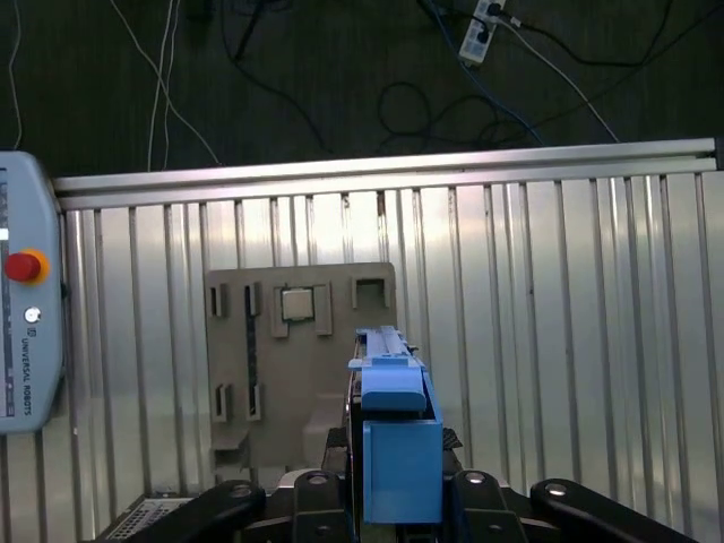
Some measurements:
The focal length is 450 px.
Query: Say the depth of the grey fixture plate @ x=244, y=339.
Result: I'd say 0.491 m.
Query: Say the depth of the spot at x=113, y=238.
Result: I'd say 0.502 m.
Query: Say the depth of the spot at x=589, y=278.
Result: I'd say 0.502 m.
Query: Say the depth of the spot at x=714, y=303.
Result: I'd say 0.501 m.
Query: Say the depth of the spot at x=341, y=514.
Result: I'd say 0.096 m.
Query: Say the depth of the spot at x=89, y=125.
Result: I'd say 1.361 m.
